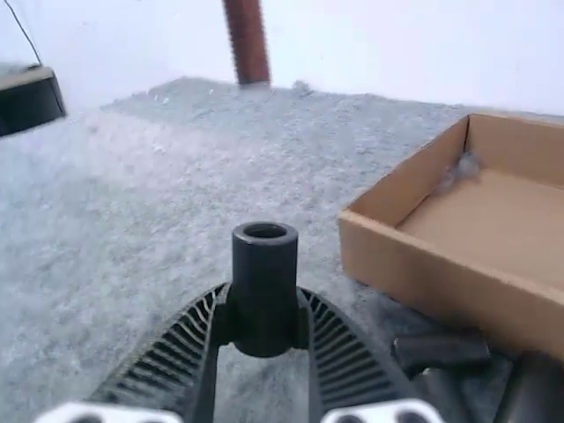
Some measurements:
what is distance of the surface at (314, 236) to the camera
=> 25.6 cm
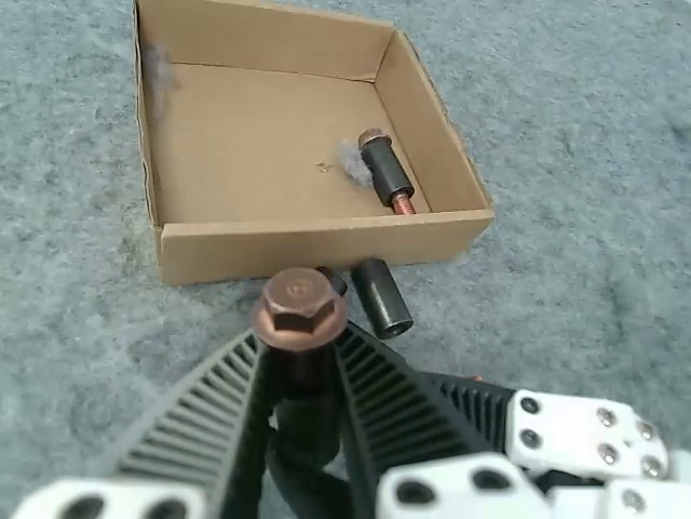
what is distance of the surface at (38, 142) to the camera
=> 21.1 cm
